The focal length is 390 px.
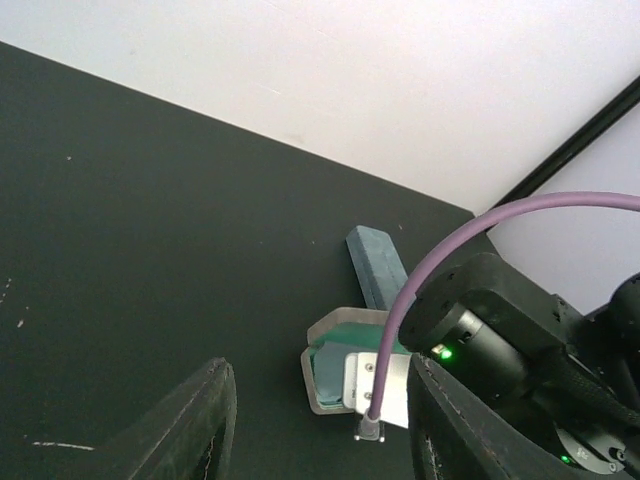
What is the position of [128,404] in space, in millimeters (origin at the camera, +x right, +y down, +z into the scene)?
(-149, 125, 300)

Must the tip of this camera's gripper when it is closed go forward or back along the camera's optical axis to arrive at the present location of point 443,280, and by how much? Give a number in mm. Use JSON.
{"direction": "forward", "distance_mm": 135}

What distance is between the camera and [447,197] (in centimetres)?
90.6

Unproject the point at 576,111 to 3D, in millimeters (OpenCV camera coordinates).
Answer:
(520, -268, 788)

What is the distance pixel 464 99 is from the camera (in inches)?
28.03

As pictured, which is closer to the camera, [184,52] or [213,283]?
[213,283]

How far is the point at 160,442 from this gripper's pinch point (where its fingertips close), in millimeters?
45

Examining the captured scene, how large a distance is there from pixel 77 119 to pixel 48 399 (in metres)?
0.336

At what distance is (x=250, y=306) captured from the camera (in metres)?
0.422

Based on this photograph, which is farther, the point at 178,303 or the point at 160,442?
the point at 178,303

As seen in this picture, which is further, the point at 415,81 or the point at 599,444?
the point at 415,81

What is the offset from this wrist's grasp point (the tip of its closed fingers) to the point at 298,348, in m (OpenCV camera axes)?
(-0.025, 0.080, 0.324)

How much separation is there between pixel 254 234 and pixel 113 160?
0.184 m

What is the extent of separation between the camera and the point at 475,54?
2.125ft

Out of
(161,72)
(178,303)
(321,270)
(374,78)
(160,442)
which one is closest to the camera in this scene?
(160,442)

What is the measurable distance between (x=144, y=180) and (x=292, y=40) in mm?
301

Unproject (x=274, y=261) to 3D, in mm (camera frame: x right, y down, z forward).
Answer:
(-57, 23, 485)

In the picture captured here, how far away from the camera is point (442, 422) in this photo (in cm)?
7.1

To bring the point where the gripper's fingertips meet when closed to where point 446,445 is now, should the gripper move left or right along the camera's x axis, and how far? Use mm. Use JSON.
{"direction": "right", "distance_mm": 22}

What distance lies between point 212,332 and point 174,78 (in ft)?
1.317

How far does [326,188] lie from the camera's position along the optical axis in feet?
2.177

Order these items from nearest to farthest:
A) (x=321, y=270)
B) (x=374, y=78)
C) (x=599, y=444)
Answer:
(x=599, y=444) → (x=321, y=270) → (x=374, y=78)

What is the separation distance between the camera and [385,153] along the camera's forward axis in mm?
768

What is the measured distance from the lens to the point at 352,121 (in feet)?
2.287

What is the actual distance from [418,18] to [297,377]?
53.8cm

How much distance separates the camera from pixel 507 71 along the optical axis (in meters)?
0.685
